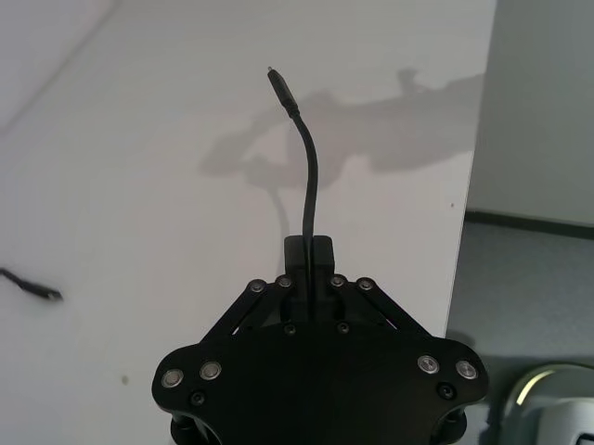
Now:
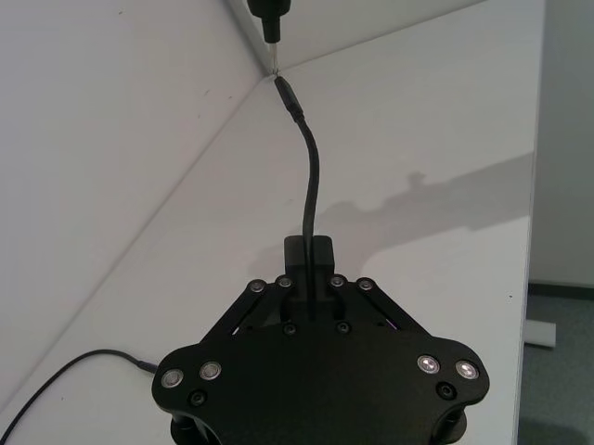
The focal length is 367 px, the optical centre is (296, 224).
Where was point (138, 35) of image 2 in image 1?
out of view
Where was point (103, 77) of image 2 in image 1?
out of view
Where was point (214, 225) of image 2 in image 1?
[128, 118]
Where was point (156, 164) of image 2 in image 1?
[47, 33]
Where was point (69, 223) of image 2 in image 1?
out of view
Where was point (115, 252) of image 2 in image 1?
out of view
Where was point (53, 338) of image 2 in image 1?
out of view
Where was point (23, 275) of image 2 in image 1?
out of view
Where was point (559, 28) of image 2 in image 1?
out of view
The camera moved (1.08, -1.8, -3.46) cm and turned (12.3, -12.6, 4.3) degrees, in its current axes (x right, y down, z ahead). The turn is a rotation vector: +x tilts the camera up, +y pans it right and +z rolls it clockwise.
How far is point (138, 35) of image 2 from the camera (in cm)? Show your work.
Match in image 1: out of view, so can't triangulate
Depth by eye: about 63.1 cm
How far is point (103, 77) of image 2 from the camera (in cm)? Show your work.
Match in image 1: out of view, so can't triangulate
Depth by eye: about 56.7 cm
